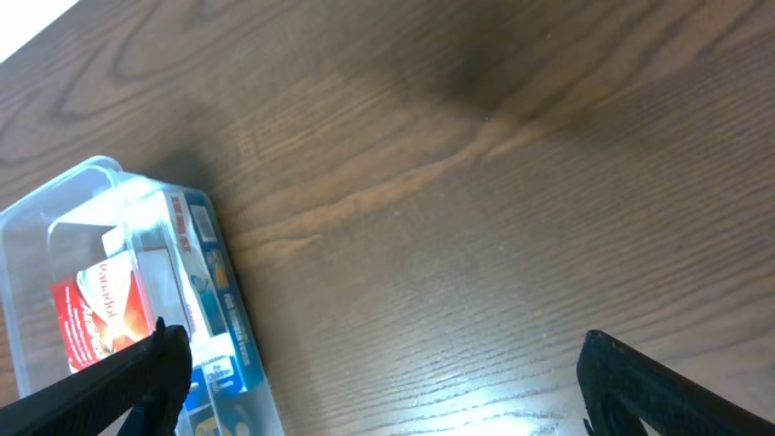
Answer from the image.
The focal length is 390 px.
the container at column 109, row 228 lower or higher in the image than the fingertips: higher
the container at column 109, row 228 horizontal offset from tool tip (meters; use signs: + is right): -0.245
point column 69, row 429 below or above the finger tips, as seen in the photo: below
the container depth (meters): 0.345
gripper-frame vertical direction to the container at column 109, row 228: down
